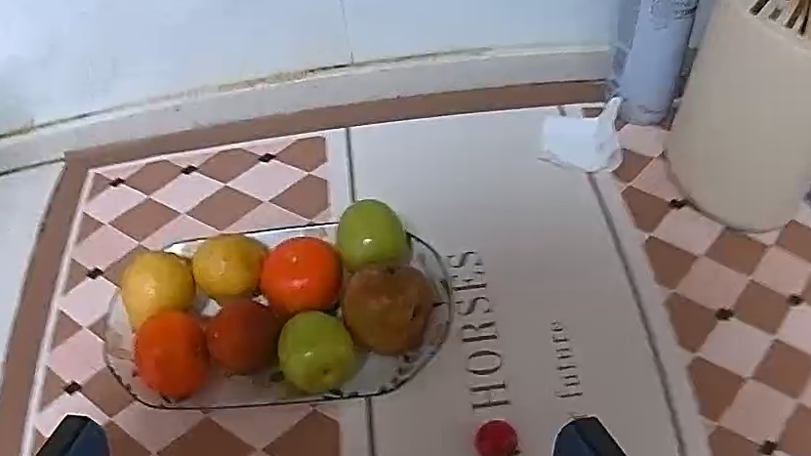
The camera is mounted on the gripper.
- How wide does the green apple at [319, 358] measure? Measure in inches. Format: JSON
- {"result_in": 2.1}
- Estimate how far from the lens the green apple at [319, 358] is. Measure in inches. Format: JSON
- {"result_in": 15.9}
